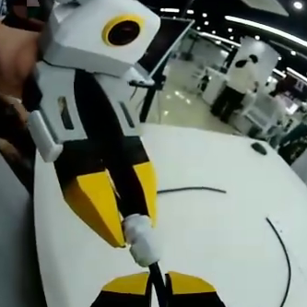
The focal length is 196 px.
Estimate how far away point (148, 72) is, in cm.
53.5
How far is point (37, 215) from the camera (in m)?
0.291
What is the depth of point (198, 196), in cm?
46.9
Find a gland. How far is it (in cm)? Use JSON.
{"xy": [140, 238], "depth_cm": 11.1}
